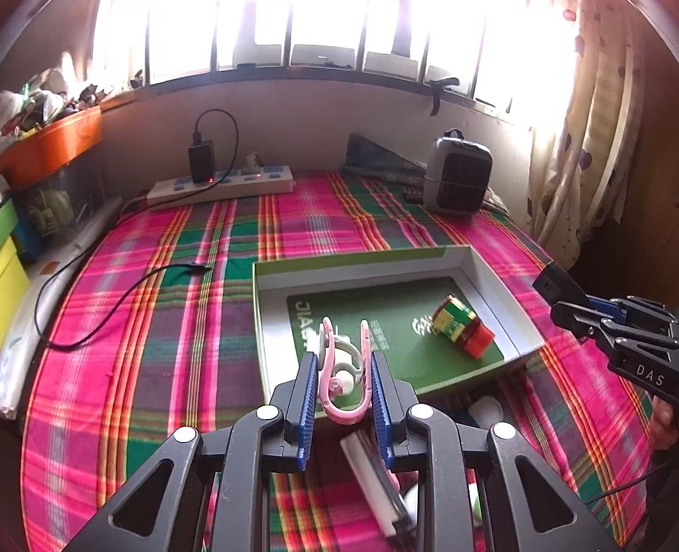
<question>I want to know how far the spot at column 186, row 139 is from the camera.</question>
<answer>Maybe 41.8 centimeters.</answer>
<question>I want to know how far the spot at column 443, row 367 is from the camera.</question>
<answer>Maybe 20.9 centimeters.</answer>
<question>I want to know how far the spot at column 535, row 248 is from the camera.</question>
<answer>Maybe 40.8 centimeters.</answer>
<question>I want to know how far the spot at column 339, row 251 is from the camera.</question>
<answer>Maybe 32.1 centimeters.</answer>
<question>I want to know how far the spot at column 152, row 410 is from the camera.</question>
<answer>Maybe 15.1 centimeters.</answer>
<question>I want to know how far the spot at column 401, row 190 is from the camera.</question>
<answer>Maybe 49.8 centimeters.</answer>
